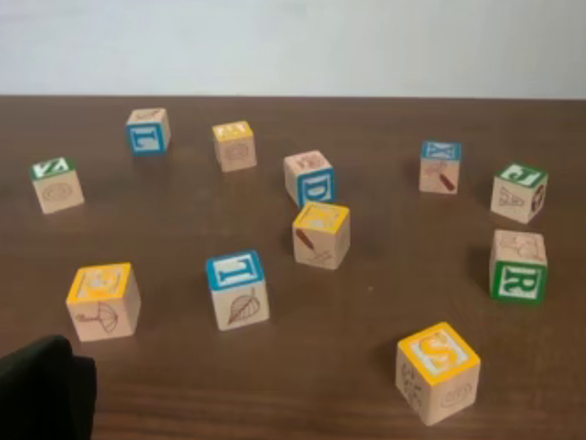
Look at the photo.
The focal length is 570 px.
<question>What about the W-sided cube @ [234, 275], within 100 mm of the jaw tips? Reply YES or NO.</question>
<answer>NO</answer>
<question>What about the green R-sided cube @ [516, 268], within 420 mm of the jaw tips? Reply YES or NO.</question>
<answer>YES</answer>
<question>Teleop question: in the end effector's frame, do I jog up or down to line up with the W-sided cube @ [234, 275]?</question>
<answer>down</answer>
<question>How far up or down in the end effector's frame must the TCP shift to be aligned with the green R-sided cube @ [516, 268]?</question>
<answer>125 mm down</answer>
